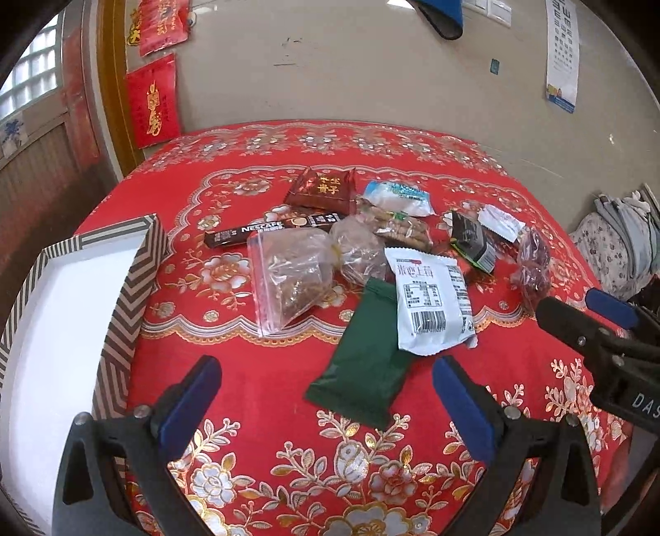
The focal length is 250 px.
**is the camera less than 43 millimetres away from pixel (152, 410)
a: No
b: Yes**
a

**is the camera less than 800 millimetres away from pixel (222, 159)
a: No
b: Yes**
b

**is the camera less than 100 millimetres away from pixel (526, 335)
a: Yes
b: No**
b

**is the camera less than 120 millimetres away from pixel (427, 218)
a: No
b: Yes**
a

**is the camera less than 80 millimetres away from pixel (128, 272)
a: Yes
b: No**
b

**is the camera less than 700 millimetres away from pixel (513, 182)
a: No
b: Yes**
b

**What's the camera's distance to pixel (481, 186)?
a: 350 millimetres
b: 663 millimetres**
a

